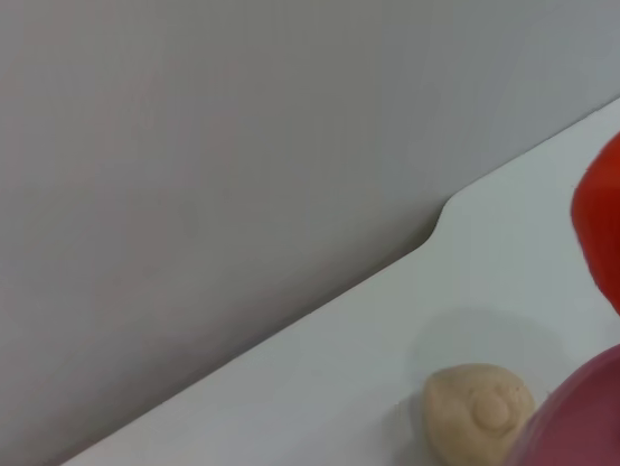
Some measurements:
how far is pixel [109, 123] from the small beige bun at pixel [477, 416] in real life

221mm

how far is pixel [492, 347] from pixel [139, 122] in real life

243mm

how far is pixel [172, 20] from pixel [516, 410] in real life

242mm

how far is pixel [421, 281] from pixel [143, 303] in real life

182mm

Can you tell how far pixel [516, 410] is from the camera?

338mm

